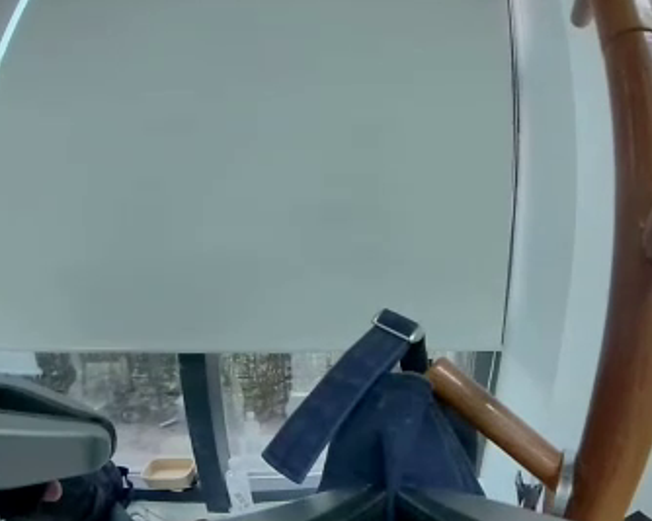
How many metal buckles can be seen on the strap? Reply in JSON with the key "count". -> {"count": 1}
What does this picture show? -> A dark blue fabric item with a strap hangs from a brown wooden stand in front of a window with a pale blind pulled most of the way down.
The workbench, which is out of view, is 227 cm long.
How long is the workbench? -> 227 cm
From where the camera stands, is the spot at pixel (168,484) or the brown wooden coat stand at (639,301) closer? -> the brown wooden coat stand at (639,301)
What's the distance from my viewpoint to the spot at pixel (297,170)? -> 0.75 metres
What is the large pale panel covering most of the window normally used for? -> Blocking out sunlight
